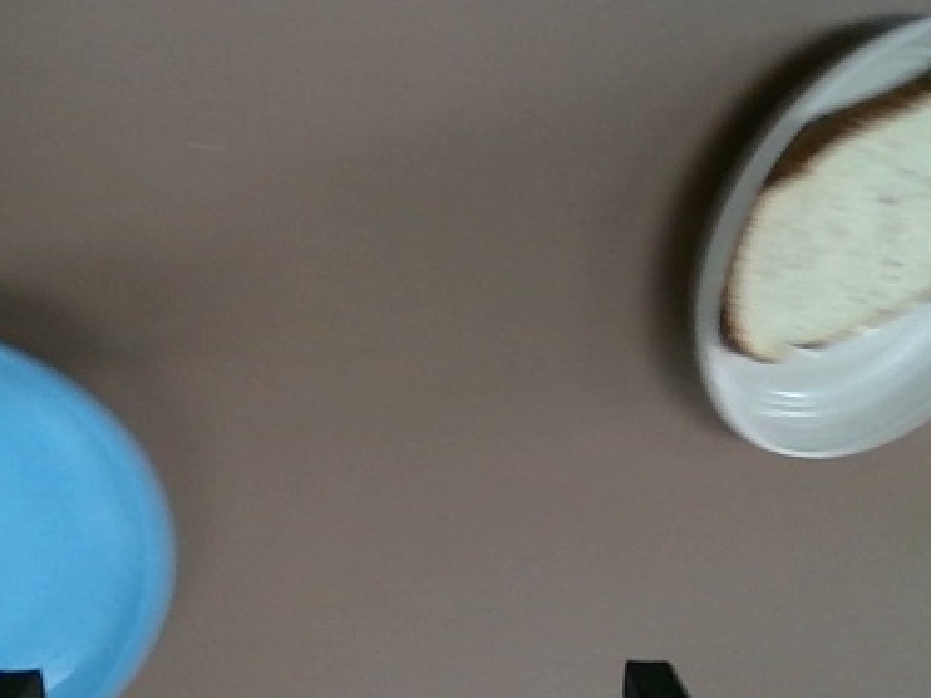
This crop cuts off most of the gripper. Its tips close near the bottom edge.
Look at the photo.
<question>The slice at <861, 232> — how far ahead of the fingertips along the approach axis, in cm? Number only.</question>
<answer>24.6</answer>
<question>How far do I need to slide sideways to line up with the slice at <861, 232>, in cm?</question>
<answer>right by 20.0</answer>
